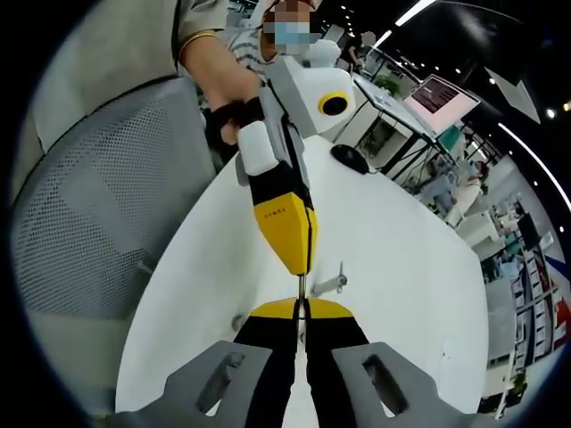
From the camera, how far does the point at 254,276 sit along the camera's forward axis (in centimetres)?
22.1

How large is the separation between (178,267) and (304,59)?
24.9 centimetres

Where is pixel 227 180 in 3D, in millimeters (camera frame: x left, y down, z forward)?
(110, -57, 283)

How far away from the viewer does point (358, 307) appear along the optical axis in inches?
9.92

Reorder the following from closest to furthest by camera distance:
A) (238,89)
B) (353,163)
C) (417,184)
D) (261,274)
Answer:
(238,89), (261,274), (353,163), (417,184)

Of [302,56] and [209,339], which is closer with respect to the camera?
[302,56]

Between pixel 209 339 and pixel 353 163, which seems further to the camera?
pixel 353 163

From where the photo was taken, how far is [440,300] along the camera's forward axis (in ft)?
1.114

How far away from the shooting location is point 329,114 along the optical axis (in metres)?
0.148

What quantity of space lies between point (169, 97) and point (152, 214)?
155 millimetres

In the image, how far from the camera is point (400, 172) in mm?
1786

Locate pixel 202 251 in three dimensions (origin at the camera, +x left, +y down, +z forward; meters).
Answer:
(0.116, 0.044, 0.209)

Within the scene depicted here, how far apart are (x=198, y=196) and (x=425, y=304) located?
492 millimetres

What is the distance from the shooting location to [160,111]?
0.499ft

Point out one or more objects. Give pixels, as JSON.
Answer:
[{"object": "thin cotter pin", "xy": [302, 287]}]

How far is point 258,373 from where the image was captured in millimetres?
42

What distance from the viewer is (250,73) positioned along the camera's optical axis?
0.433 feet

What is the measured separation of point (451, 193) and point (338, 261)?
2100 millimetres
